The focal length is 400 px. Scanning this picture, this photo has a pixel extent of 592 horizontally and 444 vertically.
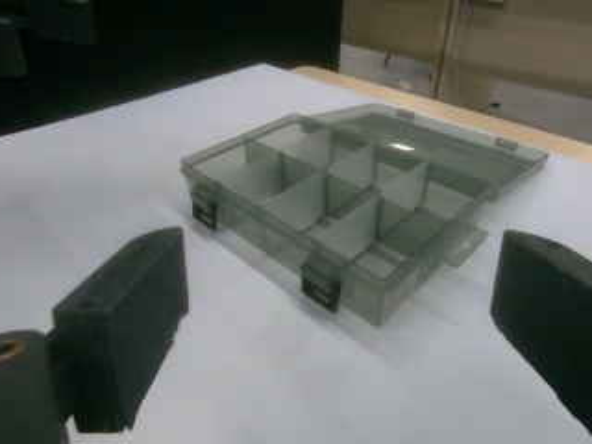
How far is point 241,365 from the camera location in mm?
214

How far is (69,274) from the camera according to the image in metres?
0.276

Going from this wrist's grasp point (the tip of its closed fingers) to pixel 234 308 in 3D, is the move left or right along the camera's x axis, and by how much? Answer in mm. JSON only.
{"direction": "left", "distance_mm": 48}

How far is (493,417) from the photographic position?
18.8cm

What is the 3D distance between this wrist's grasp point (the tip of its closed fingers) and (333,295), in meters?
0.121

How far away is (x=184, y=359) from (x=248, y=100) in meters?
0.385

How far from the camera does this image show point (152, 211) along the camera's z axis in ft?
1.095

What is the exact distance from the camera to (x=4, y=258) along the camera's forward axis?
0.291 meters

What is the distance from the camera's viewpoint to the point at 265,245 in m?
0.275

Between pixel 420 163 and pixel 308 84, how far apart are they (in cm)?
31.3

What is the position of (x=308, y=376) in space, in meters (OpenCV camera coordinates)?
(0.006, 0.080, 0.207)

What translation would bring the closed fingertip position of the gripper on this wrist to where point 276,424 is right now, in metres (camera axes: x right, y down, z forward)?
(-0.020, 0.089, 0.076)

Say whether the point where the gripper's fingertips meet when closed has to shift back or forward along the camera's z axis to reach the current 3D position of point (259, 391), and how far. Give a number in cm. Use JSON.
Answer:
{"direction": "forward", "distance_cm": 9.0}

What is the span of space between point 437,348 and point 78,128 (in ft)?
1.481

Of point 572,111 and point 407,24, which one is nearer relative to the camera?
point 407,24

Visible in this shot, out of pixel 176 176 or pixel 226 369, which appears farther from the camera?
pixel 176 176

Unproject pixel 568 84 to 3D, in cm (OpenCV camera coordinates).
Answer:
(93.1, -47.1, 134.7)

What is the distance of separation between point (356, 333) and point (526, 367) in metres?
0.090

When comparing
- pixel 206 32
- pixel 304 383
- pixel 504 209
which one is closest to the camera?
pixel 304 383

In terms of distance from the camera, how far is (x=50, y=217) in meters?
0.331

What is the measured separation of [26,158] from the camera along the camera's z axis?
0.414 metres

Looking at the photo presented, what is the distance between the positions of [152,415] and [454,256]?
7.02 inches

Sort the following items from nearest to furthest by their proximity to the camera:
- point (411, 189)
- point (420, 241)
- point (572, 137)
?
point (420, 241), point (411, 189), point (572, 137)

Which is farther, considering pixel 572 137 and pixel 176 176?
pixel 572 137

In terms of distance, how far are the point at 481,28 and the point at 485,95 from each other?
643mm

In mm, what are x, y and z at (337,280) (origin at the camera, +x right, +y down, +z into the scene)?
(23, 32, 224)

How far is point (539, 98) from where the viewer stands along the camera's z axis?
7.267 feet
